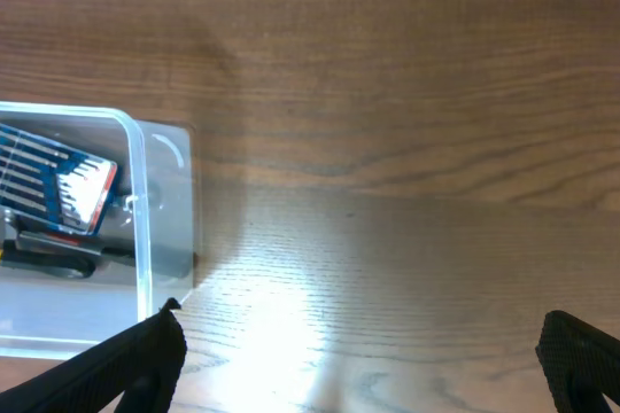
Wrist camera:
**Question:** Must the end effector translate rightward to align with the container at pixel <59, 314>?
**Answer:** No.

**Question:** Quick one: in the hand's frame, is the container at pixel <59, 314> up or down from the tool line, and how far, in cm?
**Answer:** 19.0 cm down.

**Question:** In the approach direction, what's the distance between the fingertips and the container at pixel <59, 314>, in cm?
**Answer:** 22.5 cm.

